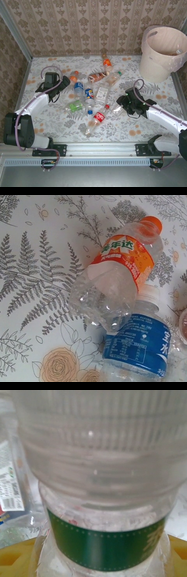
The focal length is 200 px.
<question>how far ahead of the gripper tips is the orange-labelled bottle at pixel [123, 264] along its axis
(1) 1.7 centimeters (2) 10.1 centimeters (3) 5.6 centimeters (4) 3.1 centimeters</question>
<answer>2</answer>
<question>Distance and direction, both horizontal and vertical, from the gripper's aim to the orange-labelled bottle at pixel [123, 264]?
(1) 3.4 centimeters left, 0.3 centimeters up (2) 3.4 centimeters right, 0.3 centimeters up</question>
<answer>2</answer>
<question>What's the remaining forward stroke to the blue-labelled bottle at pixel [139, 349]?
(1) 1.6 centimeters (2) 3.1 centimeters (3) 0.8 centimeters (4) 6.3 centimeters</question>
<answer>4</answer>
<question>If I wanted my jaws lined up with the blue-labelled bottle at pixel [139, 349], how far would I slide sideways?
(1) 4.7 centimeters right (2) 4.7 centimeters left</question>
<answer>1</answer>
